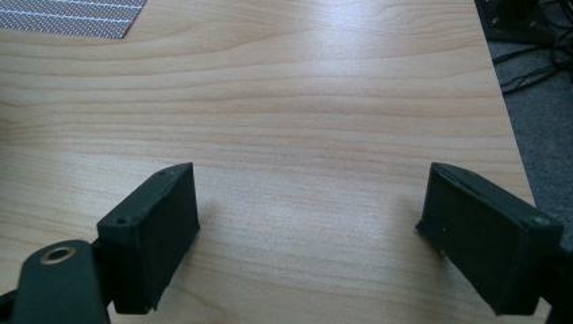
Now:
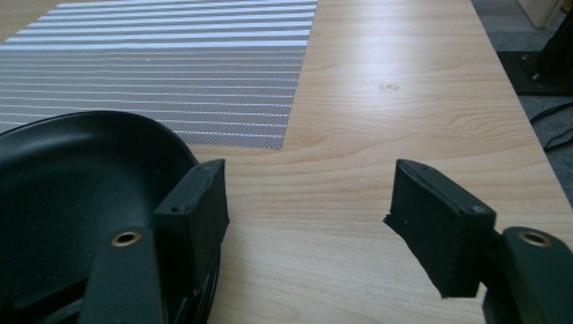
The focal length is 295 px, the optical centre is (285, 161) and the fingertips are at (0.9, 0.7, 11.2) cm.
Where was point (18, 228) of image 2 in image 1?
out of view
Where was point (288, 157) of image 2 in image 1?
[131, 50]
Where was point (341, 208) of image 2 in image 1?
[190, 124]
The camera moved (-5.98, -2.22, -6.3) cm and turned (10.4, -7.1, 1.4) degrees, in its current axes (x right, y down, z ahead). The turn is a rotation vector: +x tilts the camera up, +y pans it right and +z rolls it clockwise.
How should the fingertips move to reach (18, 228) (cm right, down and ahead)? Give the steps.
In image 1: out of view, so can't triangulate
Depth by eye ≈ 19.2 cm
Right of the camera ≈ -17.6 cm
Down from the camera ≈ 4.4 cm
From the fingertips = (right, down, depth) - fingertips = (-17.6, 4.4, 19.2) - (0.9, 0.7, 11.2) = (-18.5, 3.7, 8.0) cm
Would the fingertips close on that exact spot? no
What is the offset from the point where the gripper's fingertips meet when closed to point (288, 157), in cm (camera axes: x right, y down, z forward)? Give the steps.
In image 1: (131, 50)
Lens distortion: small
Corrected for the turn = (131, 50) rotated by (-10.4, 7.1, -1.4) degrees = (179, 115)
Disparity in x = 179 - 288 = -109 px
Pixels from centre = 179 - 285 = -106 px
Depth = (focal length * move right - pixels from centre * move ahead) / disparity = (295 * (-5.98) - (-106) * (-6.3)) / (-109) = (-1764.1 - 667.8) / (-109) = -2431.9 / (-109) = 22.3 cm
Right of the camera = (x - centre x) * depth / focal length = (288 - 285) * 22.3 / 295 = 0.2 cm
Down from the camera = (y - centre y) * depth / focal length = (157 - 161) * 22.3 / 295 = -0.3 cm
From the fingertips = (right, down, depth) - fingertips = (0.2, -0.3, 22.3) - (0.9, 0.7, 11.2) = (-0.7, -1.0, 11.1) cm
Would the fingertips close on that exact spot? no
